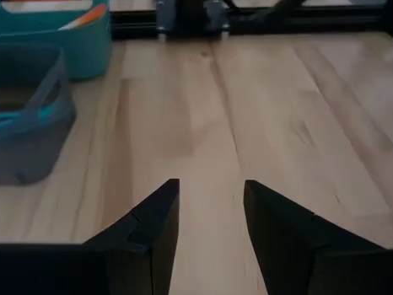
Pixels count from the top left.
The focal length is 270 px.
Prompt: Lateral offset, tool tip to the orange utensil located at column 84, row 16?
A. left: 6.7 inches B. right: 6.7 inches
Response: A. left: 6.7 inches

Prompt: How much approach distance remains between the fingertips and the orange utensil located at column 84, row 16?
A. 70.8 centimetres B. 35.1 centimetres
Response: B. 35.1 centimetres

